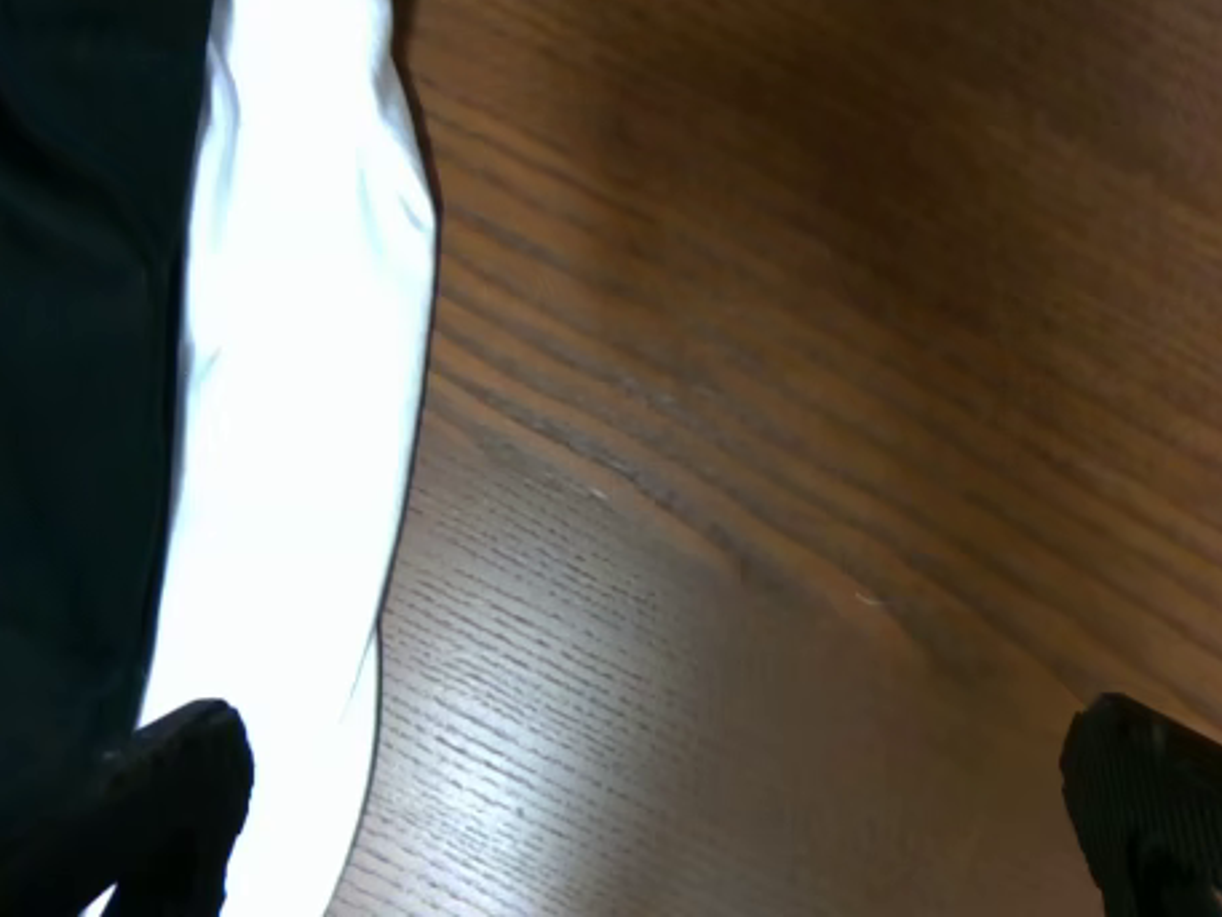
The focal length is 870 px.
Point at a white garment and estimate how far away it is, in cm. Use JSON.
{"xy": [314, 217], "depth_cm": 21.9}
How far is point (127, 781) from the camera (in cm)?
7.4
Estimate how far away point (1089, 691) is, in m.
0.243
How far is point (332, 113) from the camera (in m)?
0.215
